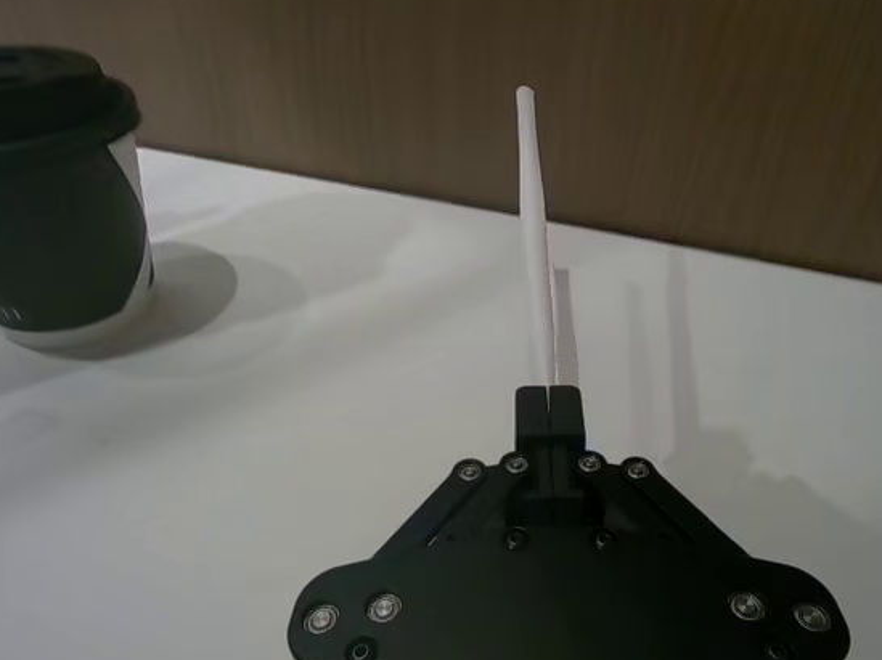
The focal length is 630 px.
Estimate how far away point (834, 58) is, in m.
0.30
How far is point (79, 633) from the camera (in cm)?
17.8
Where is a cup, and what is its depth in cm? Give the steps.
Pixel: (69, 238)
Endpoints: (70, 52), (70, 346)
Size in pixels = 346 − 52 = 294 px
Actual size ≈ 11.8 cm
Distance from the camera = focal length × actual size ÷ size in pixels = 630 × 11.8 ÷ 294 = 25.3 cm
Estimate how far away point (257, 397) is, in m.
0.26
